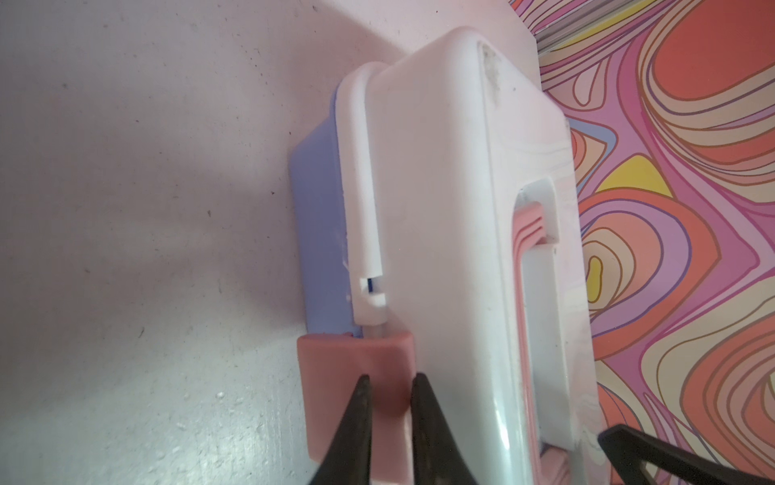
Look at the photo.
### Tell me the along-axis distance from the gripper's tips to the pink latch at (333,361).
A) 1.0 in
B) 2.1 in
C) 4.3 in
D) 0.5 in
D

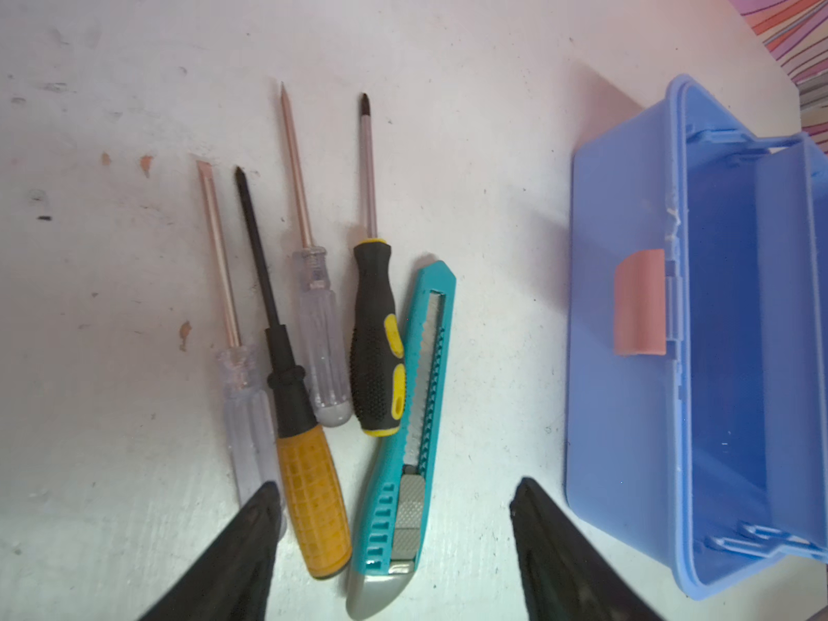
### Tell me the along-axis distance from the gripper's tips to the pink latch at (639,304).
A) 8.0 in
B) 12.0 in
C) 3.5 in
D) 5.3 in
C

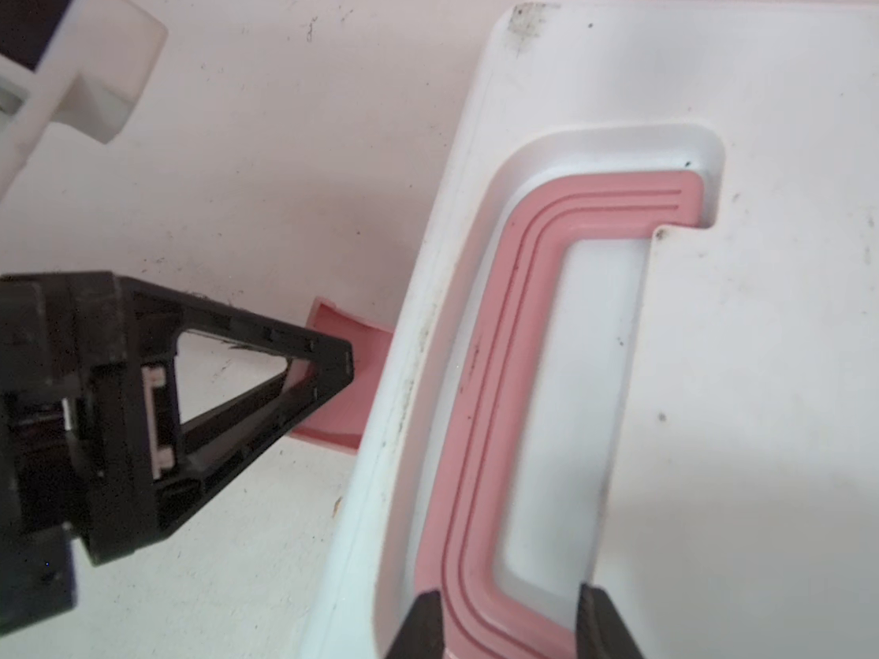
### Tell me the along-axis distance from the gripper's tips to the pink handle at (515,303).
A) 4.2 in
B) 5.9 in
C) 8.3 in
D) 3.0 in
D

